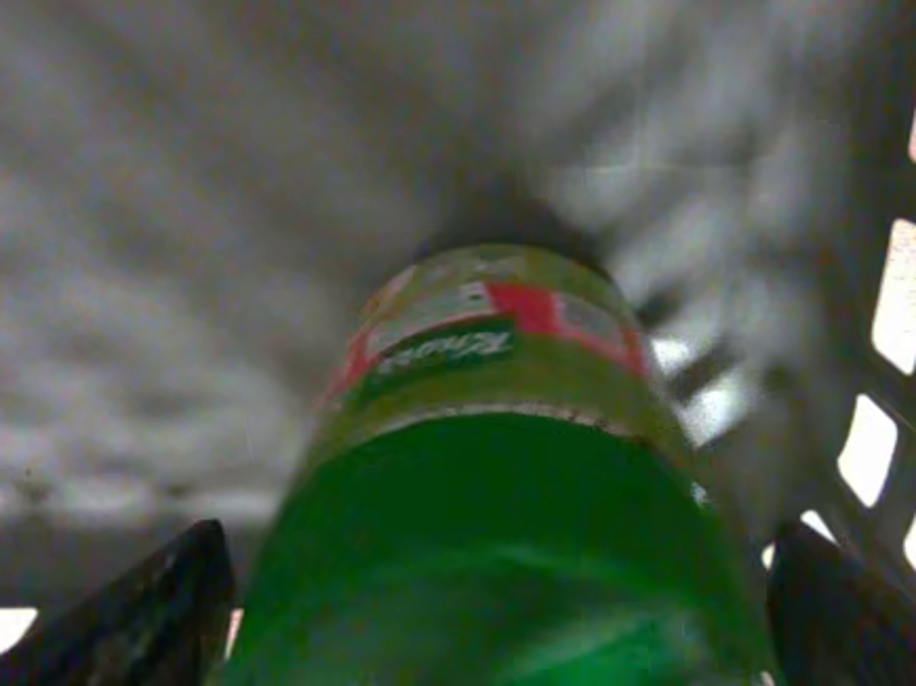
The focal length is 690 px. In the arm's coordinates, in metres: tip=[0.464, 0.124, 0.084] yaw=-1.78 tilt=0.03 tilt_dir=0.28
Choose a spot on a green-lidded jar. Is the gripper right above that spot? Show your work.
Green-lidded jar: at (493, 413)
Spot straight below the gripper: (513, 351)
Offset right in the image ≈ -0.002 m
Offset up in the image ≈ 0.023 m (as if seen from straight overhead; perspective puts the point's pixel below the landing spot)
Image right, in the arm's axes = (cos(yaw), sin(yaw)) = (cos(-1.78), sin(-1.78)) = (-0.208, -0.978)
Image up, in the arm's axes = (-sin(yaw), cos(yaw)) = (0.978, -0.208)
Move = offset right · image right + offset up · image up = -0.002 · (-0.208, -0.978) + 0.023 · (0.978, -0.208) = (0.023, -0.003) m
Target = tip + move = (0.464, 0.124) + (0.023, -0.003) = (0.487, 0.121) m
Distance to move = √(0.023² + (-0.003)²) = 0.023 m
Lined up (within 0.02 m)? 0.023 ≥ 0.02, so no
